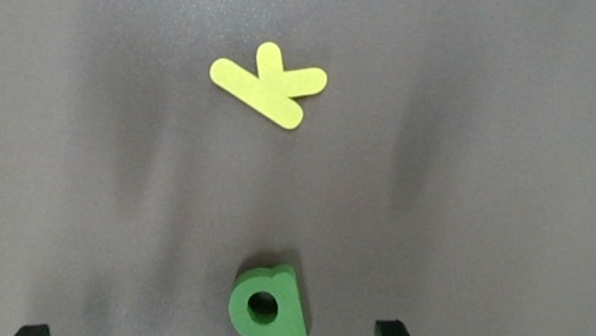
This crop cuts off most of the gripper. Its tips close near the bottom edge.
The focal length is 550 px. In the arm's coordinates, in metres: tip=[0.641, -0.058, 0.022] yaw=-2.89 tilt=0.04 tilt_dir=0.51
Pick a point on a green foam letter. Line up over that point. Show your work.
Green foam letter: at (265, 302)
Where the gripper would land: (222, 292)
Gap right in the picture ≈ 0.015 m
Gap up in the picture ≈ -0.003 m
Picture right, in the arm's axes = (cos(yaw), sin(yaw)) = (cos(-2.89), sin(-2.89)) = (-0.969, -0.249)
Picture up, in the arm's axes = (-sin(yaw), cos(yaw)) = (0.249, -0.969)
Move = gap right × picture right + gap up × picture up = 0.015 × (-0.969, -0.249) + (-0.003) × (0.249, -0.969) = (-0.015, -0.001) m
New position = tip + move = (0.641, -0.058) + (-0.015, -0.001) = (0.626, -0.059) m
Length of the move = √((-0.015)² + (-0.001)²) = 0.015 m
Already lined up (within 0.02 m)? 0.015 < 0.02, so yes
